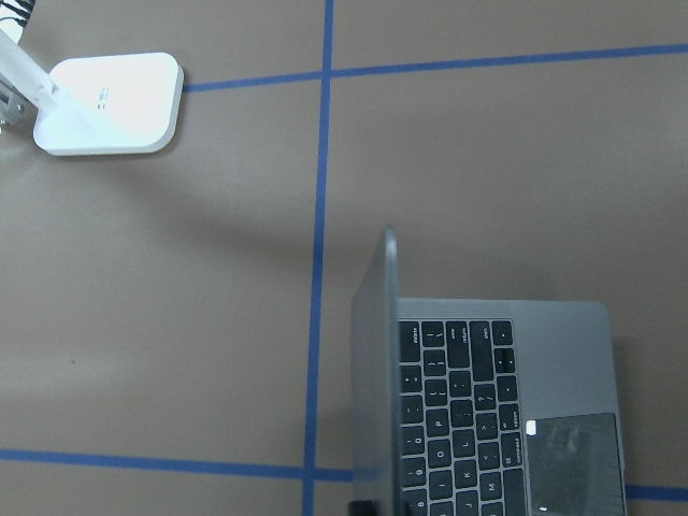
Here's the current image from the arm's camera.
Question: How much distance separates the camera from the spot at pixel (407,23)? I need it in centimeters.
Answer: 55.0 cm

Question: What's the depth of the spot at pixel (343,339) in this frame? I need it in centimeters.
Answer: 46.1 cm

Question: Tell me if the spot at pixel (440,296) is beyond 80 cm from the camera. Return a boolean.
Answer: false

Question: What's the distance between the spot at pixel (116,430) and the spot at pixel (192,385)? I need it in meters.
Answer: 0.085 m

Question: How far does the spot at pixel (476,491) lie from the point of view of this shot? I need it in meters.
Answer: 0.340 m

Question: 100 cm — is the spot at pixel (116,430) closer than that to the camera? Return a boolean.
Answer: true

